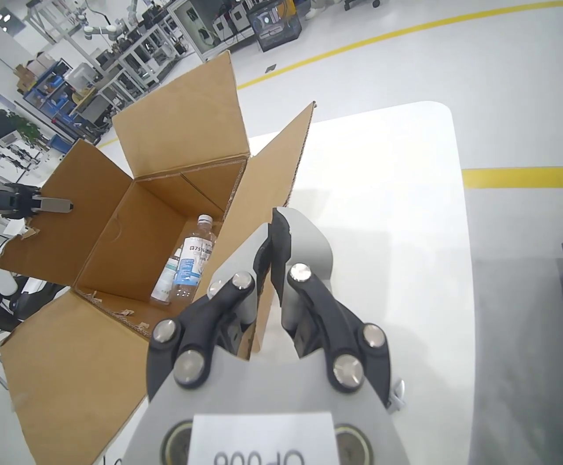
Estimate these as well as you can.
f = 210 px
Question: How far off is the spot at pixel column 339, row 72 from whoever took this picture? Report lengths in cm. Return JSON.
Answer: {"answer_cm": 160.2}

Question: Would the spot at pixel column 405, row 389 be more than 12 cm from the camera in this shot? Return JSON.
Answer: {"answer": true}

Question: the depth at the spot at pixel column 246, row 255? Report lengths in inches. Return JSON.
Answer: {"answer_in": 4.1}

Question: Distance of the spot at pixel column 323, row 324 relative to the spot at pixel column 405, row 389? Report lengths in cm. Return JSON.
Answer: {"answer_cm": 24.3}

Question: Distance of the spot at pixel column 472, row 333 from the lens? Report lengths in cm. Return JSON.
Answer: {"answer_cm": 21.1}

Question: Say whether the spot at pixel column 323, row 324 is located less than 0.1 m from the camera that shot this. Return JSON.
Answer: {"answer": true}

